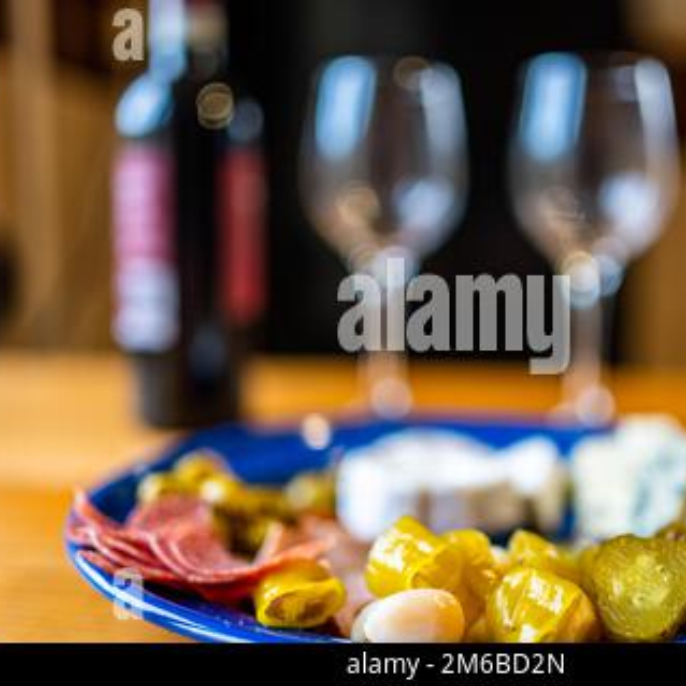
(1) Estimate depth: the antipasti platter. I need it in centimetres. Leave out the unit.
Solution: 53.0
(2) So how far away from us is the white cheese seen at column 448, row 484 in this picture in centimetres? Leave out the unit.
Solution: 70.4
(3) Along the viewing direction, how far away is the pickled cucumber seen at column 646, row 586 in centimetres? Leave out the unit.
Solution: 49.6
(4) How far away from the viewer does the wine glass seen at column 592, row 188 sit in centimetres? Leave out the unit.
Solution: 89.8
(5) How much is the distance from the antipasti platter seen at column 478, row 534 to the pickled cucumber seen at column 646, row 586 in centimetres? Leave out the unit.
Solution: 6.0
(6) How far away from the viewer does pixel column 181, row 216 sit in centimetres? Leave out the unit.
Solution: 88.9
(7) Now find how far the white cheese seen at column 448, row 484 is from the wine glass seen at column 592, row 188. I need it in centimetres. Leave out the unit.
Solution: 24.9
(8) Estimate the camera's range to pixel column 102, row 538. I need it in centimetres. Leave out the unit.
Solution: 54.6
